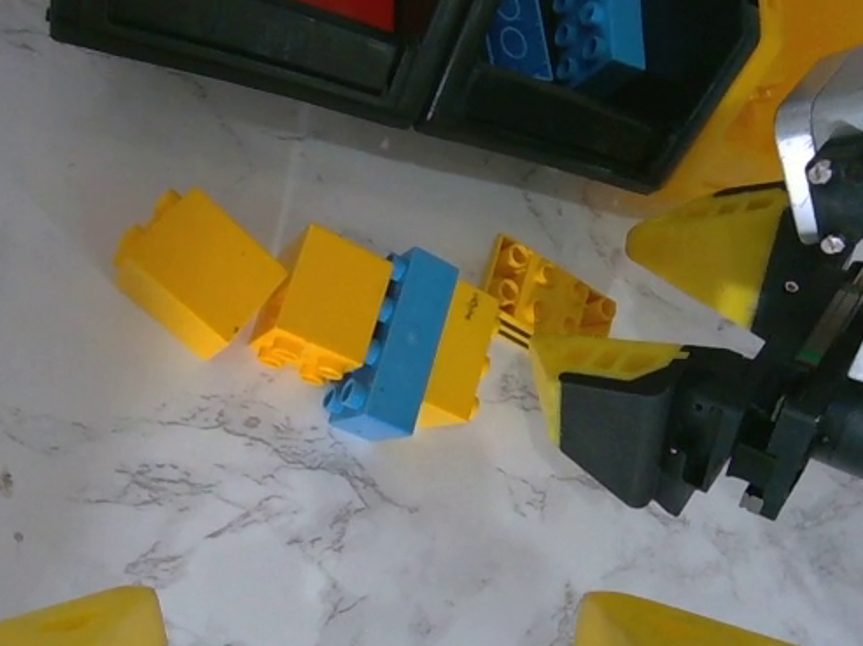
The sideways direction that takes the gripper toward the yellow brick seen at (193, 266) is left.
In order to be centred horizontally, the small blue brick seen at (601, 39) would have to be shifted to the left.
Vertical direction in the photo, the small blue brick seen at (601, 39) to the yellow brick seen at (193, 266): down.
